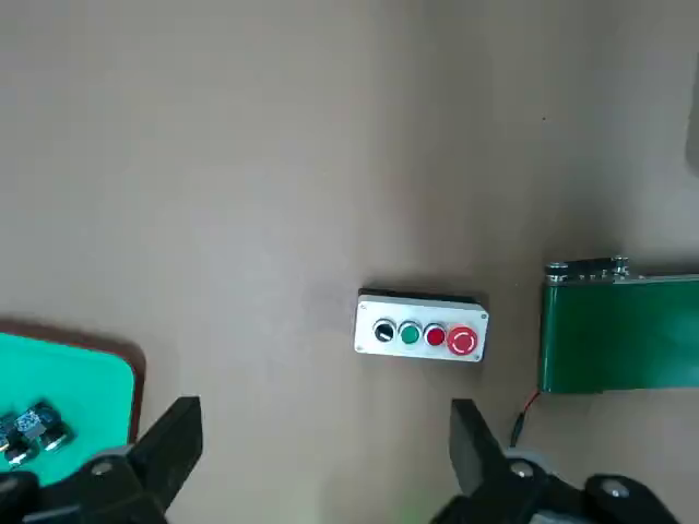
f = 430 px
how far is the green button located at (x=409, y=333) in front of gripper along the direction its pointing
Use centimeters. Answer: Approx. 38.1 cm.
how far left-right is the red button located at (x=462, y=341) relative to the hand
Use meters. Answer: 0.142 m to the right.
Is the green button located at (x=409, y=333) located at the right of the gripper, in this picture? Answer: yes
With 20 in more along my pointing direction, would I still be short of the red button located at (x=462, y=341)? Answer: no
